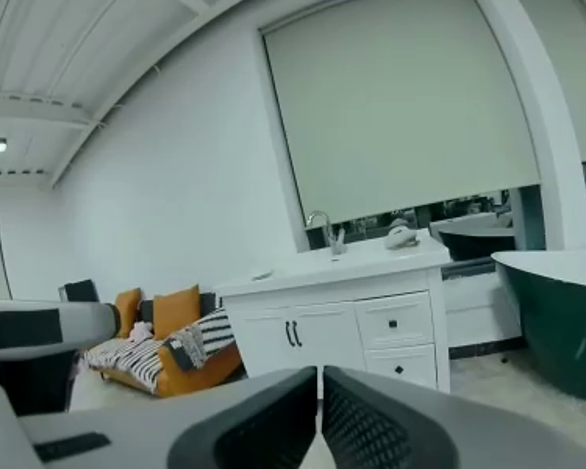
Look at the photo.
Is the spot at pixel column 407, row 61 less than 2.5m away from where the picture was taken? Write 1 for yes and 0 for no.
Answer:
1
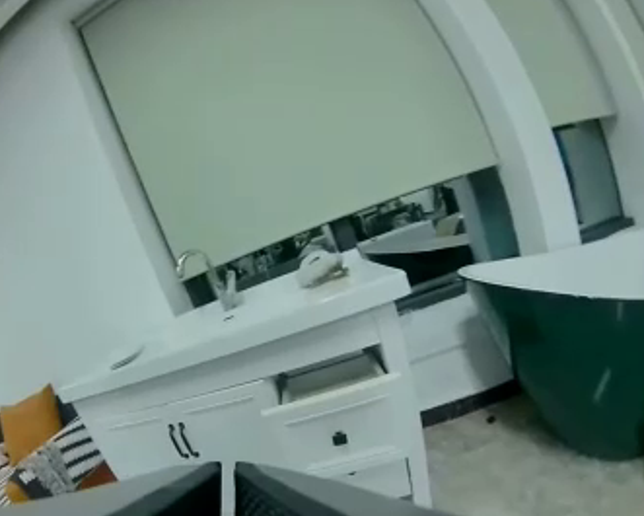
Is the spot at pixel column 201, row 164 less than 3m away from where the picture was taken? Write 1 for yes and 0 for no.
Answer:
1
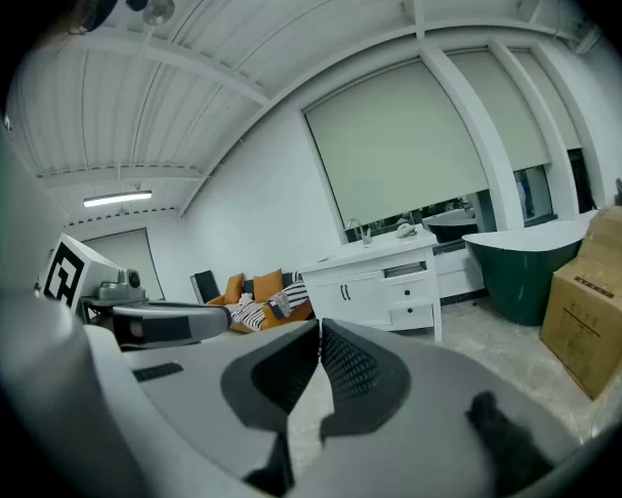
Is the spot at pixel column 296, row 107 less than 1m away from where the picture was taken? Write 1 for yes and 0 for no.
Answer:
0
